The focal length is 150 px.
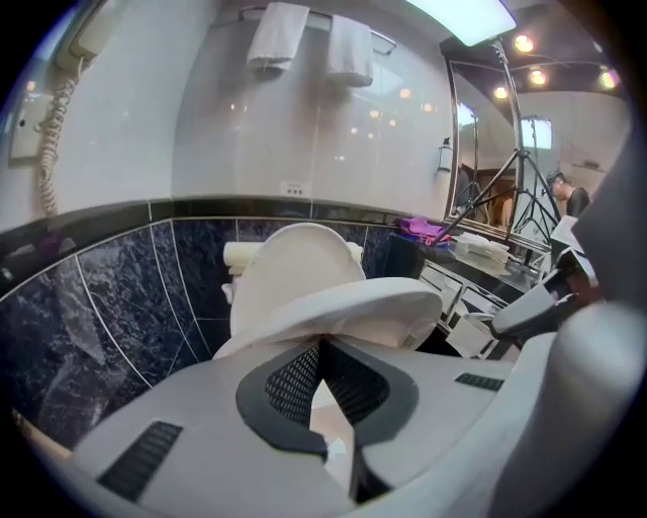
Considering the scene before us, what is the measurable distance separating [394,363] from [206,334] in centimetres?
78.9

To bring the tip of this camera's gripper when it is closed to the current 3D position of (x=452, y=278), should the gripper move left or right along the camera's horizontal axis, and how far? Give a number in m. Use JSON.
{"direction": "right", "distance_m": 0.373}

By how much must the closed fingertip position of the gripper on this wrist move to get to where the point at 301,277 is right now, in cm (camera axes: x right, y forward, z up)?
(-5.1, 23.1, 0.6)

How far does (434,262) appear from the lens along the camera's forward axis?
0.422m

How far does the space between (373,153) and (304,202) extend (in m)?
0.312

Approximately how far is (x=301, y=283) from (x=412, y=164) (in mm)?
642

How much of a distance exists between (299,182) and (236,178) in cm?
19.6

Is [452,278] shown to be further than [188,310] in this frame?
No

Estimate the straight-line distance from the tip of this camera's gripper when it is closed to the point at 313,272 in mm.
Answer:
240

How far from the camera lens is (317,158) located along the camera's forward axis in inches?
17.19

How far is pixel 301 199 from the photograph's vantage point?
0.470 metres

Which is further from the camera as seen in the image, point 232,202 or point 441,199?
point 441,199

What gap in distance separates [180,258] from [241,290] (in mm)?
352

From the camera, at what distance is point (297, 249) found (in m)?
0.330

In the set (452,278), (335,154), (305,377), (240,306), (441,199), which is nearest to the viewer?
(305,377)

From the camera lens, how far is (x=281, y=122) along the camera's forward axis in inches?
14.49

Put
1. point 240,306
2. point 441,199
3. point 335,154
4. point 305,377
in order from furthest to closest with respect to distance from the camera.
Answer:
point 441,199
point 335,154
point 240,306
point 305,377

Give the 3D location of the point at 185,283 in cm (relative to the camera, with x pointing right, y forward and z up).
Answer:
(-50.1, 45.5, -10.0)

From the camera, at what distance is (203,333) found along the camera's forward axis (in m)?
0.544

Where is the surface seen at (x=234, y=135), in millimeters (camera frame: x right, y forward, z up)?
(-256, 345, 362)

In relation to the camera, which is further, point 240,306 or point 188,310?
point 188,310

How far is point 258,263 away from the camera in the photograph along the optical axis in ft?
0.993

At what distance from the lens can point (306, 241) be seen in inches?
13.09

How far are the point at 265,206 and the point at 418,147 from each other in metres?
0.661

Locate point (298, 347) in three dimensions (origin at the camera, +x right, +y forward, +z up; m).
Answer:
(-0.014, 0.087, -0.057)

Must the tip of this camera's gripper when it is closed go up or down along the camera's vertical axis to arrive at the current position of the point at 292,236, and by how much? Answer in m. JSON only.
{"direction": "up", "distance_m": 0.098}

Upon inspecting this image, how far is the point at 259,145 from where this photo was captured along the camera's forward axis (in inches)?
14.88
